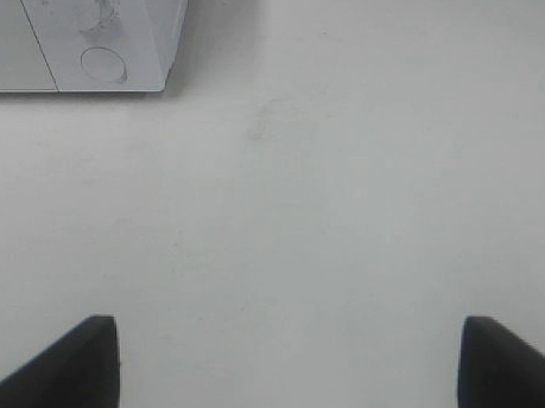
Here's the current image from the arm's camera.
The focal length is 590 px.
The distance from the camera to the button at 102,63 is 50 centimeters.
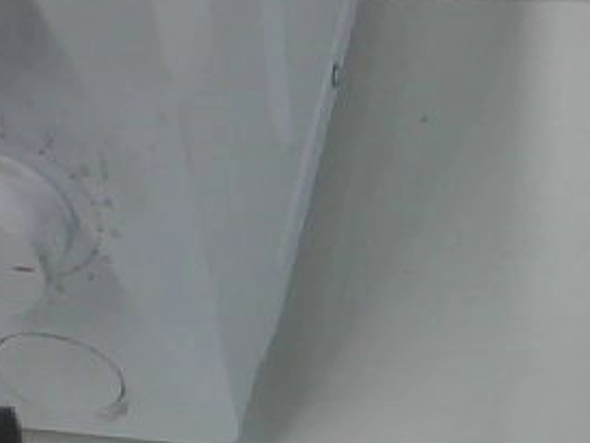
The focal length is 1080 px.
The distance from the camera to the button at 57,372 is 29 centimeters.
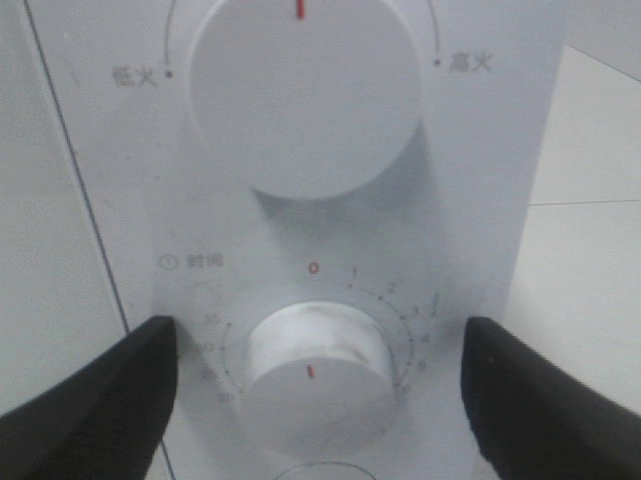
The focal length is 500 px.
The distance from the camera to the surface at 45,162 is 10 centimeters.
